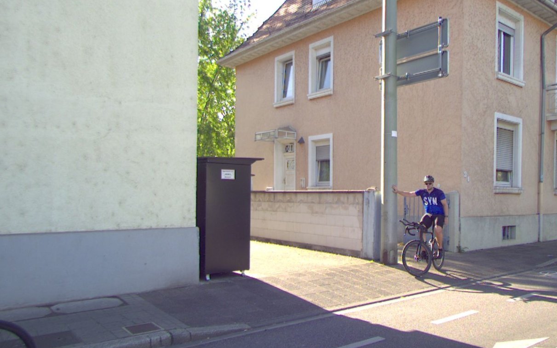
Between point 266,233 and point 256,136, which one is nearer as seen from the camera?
point 266,233

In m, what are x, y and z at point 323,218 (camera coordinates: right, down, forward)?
(1.10, 1.04, 11.10)

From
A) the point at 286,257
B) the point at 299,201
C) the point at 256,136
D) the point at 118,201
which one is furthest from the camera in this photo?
the point at 256,136

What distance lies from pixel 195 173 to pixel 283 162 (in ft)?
36.0

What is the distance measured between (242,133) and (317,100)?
17.2 ft

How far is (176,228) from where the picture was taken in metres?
7.05

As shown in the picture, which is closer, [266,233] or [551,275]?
[551,275]

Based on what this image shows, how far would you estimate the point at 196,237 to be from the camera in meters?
7.23

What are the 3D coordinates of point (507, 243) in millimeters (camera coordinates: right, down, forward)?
(6806, 1978, 13054)

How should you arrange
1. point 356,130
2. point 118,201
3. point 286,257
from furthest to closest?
point 356,130, point 286,257, point 118,201

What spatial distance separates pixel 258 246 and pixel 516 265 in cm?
615

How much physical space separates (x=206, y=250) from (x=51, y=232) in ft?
7.51

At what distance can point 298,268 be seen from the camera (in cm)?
839

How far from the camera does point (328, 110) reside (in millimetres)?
16166

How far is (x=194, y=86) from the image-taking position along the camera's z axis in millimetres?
7365

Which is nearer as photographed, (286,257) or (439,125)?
(286,257)

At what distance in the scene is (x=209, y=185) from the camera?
752cm

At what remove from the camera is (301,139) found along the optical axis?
17243 mm

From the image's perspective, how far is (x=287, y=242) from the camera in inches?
480

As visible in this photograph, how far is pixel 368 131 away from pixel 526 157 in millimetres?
5032

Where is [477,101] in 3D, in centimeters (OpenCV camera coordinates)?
(547, -192, 1229)

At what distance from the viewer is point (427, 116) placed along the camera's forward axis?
1279cm

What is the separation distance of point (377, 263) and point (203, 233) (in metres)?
3.71
